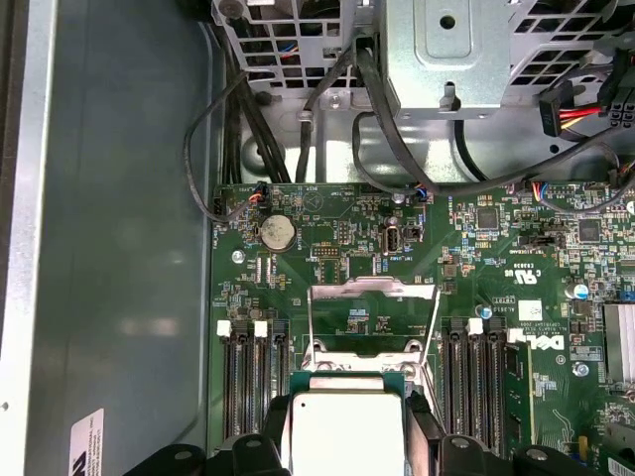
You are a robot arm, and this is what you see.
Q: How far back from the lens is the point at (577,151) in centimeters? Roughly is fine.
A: 21 centimeters
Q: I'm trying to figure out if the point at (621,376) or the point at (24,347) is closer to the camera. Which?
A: The point at (24,347)
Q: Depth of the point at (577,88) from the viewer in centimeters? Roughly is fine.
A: 24 centimeters
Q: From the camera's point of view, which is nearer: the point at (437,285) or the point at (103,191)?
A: The point at (103,191)
